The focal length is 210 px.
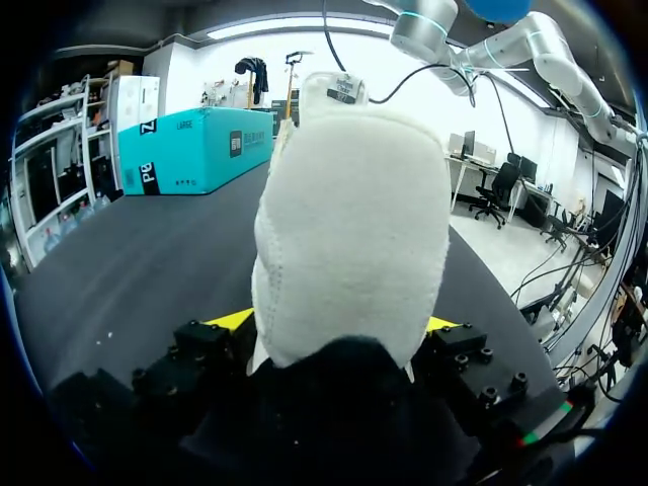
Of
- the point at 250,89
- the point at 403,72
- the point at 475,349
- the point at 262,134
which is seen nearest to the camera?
the point at 475,349

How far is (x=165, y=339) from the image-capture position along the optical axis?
3.73 inches

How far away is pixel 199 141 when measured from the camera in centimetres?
27.8

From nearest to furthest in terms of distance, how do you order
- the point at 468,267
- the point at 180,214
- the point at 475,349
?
the point at 475,349 → the point at 468,267 → the point at 180,214

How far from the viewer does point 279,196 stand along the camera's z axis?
6.1cm

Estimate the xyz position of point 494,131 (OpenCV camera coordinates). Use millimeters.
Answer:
(2854, -1835, 2571)

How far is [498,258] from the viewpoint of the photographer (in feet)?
5.509

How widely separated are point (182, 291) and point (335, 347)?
0.140 m

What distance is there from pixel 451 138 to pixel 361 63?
1795mm

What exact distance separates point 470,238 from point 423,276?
8.069 ft

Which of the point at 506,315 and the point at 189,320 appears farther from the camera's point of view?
the point at 506,315

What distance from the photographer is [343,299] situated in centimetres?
6.2

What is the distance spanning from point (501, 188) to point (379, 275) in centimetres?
322.0

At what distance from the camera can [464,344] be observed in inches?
2.57

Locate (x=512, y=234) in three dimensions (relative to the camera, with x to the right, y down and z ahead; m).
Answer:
(2.648, -0.021, 2.279)

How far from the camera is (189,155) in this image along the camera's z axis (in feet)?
0.947

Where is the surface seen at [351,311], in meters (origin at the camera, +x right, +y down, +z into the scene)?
(0.006, 0.023, 0.062)

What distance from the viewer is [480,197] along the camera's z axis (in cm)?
298.0

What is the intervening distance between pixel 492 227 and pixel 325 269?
3.245 metres

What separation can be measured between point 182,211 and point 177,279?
0.171 meters

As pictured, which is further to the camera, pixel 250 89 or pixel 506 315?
pixel 250 89

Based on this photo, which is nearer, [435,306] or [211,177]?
[435,306]

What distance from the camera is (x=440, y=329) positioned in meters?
0.080
